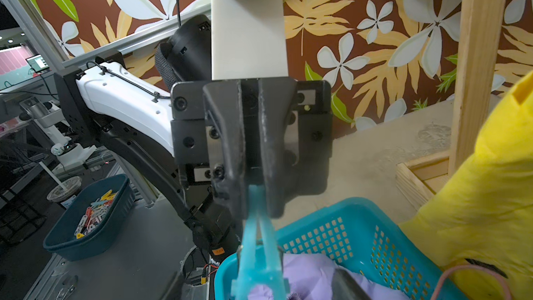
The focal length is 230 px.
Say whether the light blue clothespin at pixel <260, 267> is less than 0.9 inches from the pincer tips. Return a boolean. True
